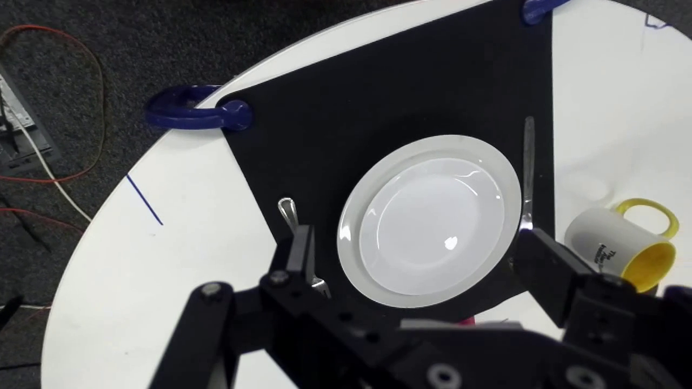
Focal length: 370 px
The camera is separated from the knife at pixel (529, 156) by 46.7 centimeters.
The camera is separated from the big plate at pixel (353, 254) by 44.8 centimeters.
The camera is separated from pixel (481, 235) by 48.9 centimeters.
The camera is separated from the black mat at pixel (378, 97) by 39.3 centimeters.
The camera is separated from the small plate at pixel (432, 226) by 47.1 centimeters.
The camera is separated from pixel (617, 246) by 47.7 centimeters.
